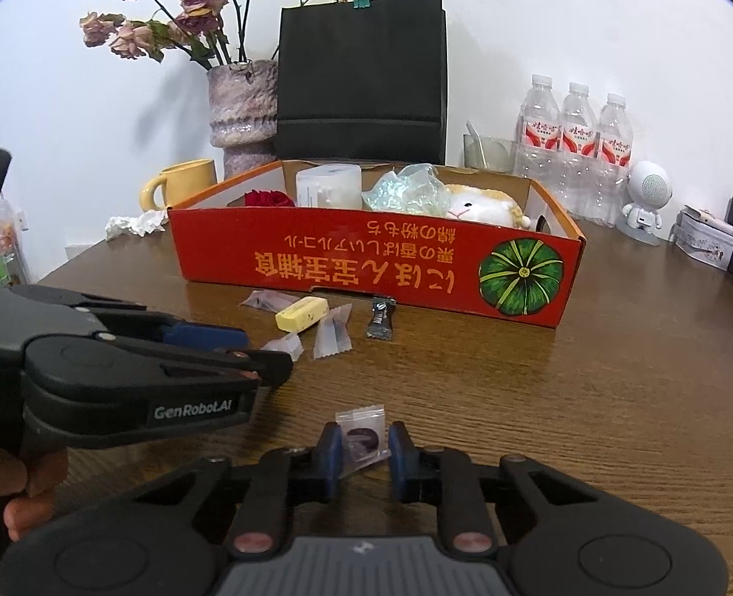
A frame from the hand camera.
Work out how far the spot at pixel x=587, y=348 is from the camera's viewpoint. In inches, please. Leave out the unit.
9
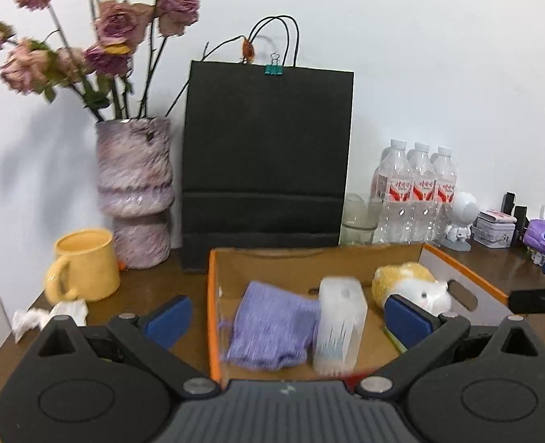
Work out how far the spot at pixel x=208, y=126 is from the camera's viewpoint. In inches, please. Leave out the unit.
17
